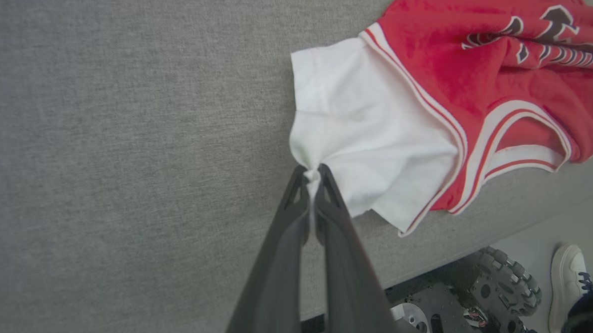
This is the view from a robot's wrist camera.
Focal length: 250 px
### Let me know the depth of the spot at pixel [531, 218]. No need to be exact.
23 cm

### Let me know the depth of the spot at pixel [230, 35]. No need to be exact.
14 cm

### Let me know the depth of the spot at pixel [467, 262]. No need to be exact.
49 cm

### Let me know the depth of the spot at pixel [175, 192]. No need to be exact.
14 cm

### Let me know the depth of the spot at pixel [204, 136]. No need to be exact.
14 cm

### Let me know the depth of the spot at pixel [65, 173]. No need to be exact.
12 cm

